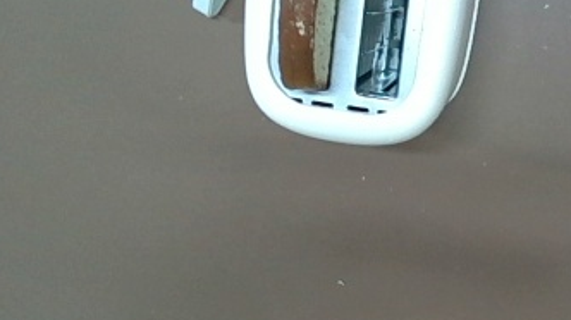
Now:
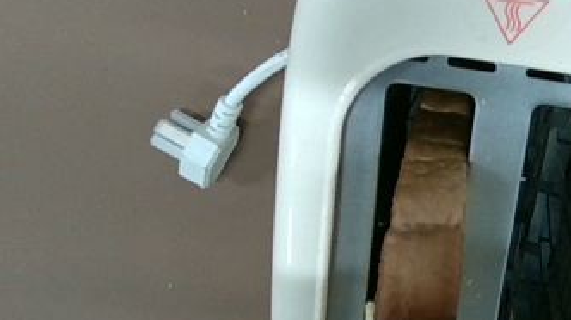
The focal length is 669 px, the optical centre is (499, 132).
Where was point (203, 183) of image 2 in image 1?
[208, 11]
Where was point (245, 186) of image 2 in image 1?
[235, 23]
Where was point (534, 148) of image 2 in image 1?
out of view
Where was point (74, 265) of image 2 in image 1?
[116, 83]
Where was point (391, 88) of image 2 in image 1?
out of view
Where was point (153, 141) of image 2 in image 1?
out of view
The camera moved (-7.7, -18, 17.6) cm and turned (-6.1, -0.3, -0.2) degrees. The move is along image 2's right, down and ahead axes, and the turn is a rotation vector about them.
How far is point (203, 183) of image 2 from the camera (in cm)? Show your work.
Same point in image 1: (208, 11)
Lens distortion: small
Without the rotation = (208, 11) rotated by (6.1, 0.3, 0.2) degrees = (205, -65)
Shift in y = -65 - 183 = -248 px
Pixels from centre = -65 - 132 = -197 px
Depth = (focal length * move down - pixels from centre * move ahead) / shift = (669 * (-18) - (-197) * 17.6) / (-248) = (-12042 - (-3467.2)) / (-248) = -8574.8 / (-248) = 34.6 cm
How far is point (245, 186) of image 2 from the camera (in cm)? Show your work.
Same point in image 1: (235, 23)
Lens distortion: small
Without the rotation = (235, 23) rotated by (6.1, 0.3, 0.2) degrees = (233, -52)
Shift in y = -52 - 186 = -238 px
Pixels from centre = -52 - 132 = -184 px
Depth = (focal length * move down - pixels from centre * move ahead) / shift = (669 * (-18) - (-184) * 17.6) / (-238) = (-12042 - (-3238.4)) / (-238) = -8803.6 / (-238) = 37.0 cm
